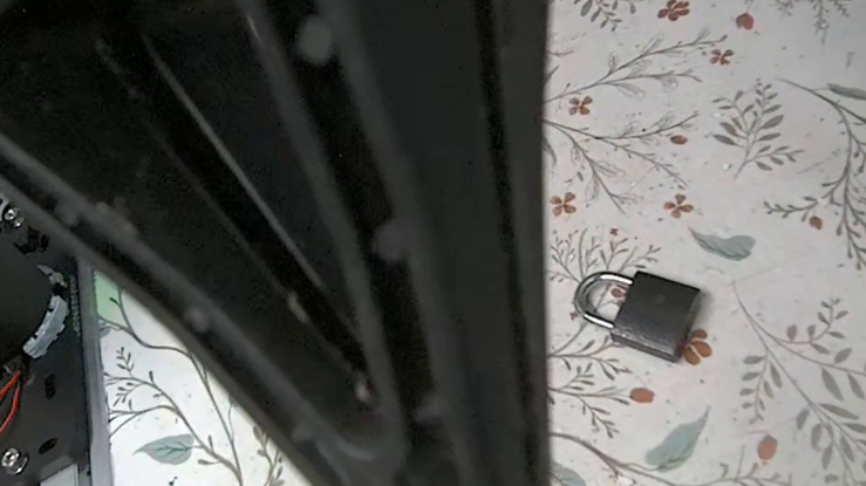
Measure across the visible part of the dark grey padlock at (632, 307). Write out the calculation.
Real size ~ 5.4 cm
Edge pixels: (575, 289), (690, 326)
Size in pixels = sqrt((690 - 575)**2 + (326 - 289)**2) = 121 px
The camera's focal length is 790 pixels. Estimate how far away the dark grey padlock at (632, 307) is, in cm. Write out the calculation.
Distance = focal length * real size / size in pixels = 790 * 5.4 / 121 = 35.3 cm
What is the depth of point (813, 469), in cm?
28.8
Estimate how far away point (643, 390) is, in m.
0.328
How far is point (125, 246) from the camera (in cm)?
7.2
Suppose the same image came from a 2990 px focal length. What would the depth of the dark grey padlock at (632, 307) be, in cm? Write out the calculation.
Distance = focal length * real size / size in pixels = 2990 * 5.4 / 121 = 133.4 cm
